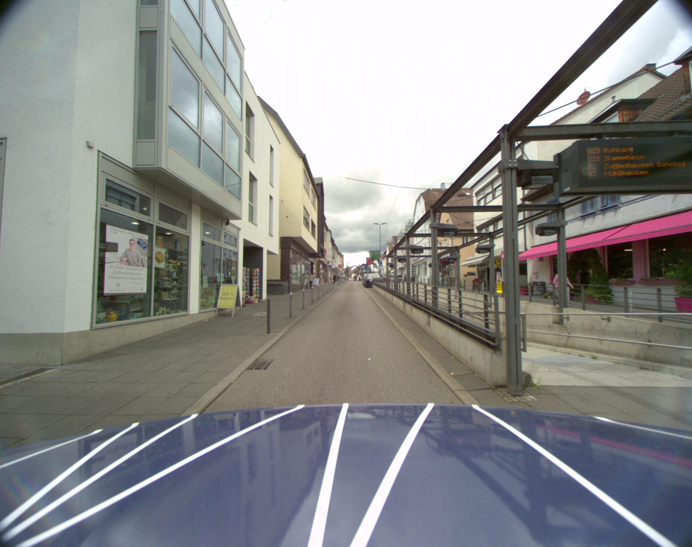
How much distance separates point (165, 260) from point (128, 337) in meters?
2.07

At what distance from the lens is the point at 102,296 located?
4869mm

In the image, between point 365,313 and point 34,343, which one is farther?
point 365,313

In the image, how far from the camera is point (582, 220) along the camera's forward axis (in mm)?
13187

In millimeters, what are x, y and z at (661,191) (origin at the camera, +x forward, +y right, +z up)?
(2804, 3476, 906)

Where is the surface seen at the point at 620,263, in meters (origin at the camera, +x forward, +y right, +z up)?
(15.84, 17.18, 0.63)

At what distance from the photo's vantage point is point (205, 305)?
8173mm

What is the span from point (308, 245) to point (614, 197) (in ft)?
69.8

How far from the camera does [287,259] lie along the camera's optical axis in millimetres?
19435

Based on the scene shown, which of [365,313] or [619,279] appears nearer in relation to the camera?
[365,313]

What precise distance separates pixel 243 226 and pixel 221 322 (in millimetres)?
4742

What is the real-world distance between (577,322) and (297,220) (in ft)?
57.5

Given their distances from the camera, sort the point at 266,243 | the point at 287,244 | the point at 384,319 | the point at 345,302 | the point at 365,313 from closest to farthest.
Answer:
1. the point at 384,319
2. the point at 365,313
3. the point at 266,243
4. the point at 345,302
5. the point at 287,244

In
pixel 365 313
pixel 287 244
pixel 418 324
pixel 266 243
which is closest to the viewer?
pixel 418 324

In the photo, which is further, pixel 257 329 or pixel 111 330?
pixel 257 329

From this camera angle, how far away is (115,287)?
5.12 meters

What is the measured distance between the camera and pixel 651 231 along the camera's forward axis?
353 inches

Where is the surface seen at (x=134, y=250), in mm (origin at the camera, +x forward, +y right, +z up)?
(5627, -4738, 505)

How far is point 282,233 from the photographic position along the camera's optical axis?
19546 millimetres

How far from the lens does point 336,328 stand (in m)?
7.74

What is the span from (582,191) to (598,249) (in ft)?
44.5

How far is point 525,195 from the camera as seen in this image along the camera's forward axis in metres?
3.07

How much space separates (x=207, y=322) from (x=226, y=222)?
3.65 metres
